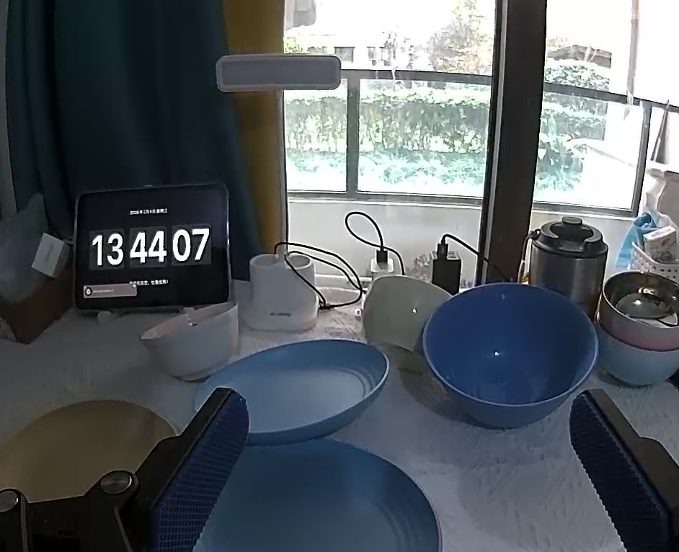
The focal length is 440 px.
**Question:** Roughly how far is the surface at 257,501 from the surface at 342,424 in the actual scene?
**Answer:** 9.8 cm

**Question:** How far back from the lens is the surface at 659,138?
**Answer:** 183.8 cm

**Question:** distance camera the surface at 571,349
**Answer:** 39.5 cm

